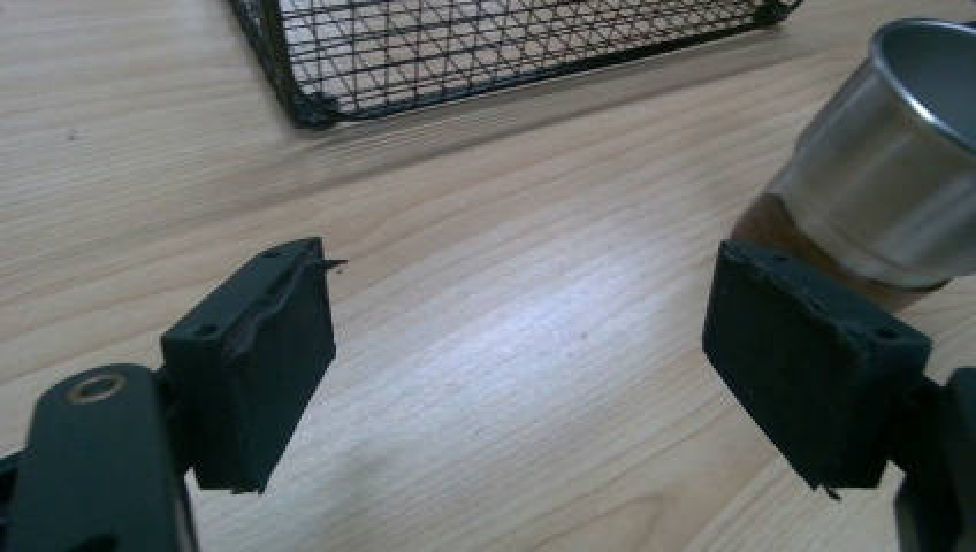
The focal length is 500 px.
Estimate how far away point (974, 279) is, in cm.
22.0
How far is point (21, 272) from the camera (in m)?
0.155
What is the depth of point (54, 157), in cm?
18.0
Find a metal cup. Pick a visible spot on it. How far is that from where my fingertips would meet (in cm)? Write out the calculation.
Where the fingertips would meet: at (510, 254), depth ≈ 10.8 cm
Metal cup: at (891, 162), depth ≈ 14.0 cm
Ahead = object depth - fingertip depth = 14.0 - 10.8 = 3.2 cm
Right of the fingertips ≈ 10.9 cm
Down from the fingertips ≈ -2.8 cm
Total distance = sqrt(ahead^2 + right^2 + down^2) = sqrt(3.2^2 + 10.9^2 + (-2.8)^2) = 11.7 cm
